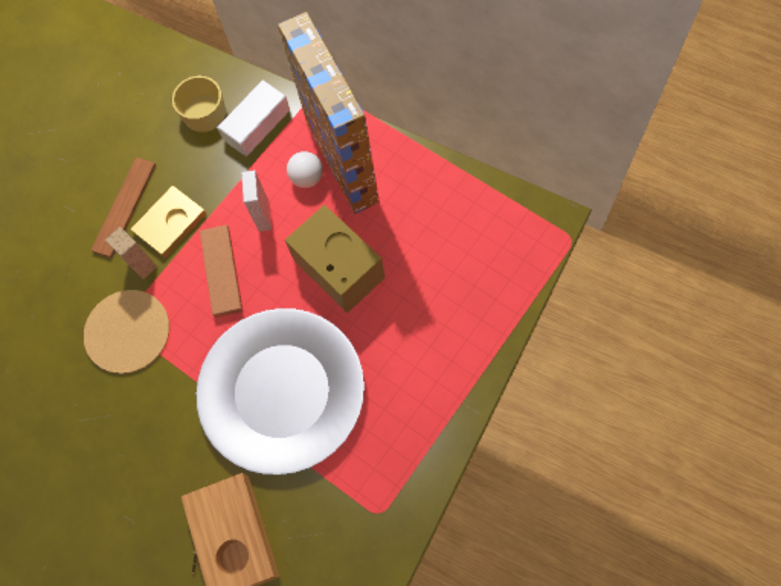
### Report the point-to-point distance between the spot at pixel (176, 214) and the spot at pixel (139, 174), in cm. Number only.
7.3

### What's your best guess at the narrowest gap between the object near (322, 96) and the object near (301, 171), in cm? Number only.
0.9

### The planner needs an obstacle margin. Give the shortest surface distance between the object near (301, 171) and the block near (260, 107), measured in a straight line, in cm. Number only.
5.9

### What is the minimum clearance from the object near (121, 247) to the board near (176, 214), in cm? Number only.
1.0

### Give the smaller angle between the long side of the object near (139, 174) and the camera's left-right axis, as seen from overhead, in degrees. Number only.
71

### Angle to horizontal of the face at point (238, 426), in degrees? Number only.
20

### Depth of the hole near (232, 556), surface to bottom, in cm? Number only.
2.8

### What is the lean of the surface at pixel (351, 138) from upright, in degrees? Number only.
0

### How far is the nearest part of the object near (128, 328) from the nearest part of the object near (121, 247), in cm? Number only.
1.5

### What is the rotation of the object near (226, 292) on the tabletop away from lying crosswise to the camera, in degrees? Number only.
78

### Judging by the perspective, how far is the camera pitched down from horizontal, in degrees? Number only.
70

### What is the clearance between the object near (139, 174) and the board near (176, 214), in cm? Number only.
1.1

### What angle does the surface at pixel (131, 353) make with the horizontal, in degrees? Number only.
0

